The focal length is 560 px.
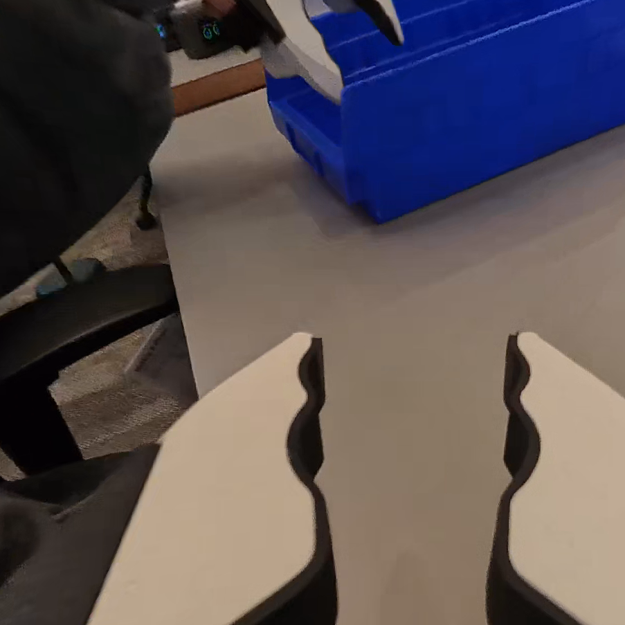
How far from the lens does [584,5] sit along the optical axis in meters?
0.373

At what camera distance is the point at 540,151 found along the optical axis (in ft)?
1.416

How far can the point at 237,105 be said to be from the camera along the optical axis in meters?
0.758

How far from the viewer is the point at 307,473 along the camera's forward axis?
0.329ft

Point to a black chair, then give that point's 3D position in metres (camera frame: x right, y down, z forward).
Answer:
[62,327], at (-0.179, 0.017, 0.466)

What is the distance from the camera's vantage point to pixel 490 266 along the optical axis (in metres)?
0.347

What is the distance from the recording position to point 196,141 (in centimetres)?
69.3

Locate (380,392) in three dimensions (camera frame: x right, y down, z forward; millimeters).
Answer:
(39, 44, 291)

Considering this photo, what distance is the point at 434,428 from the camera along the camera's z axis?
26.0 centimetres

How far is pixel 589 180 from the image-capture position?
0.393m
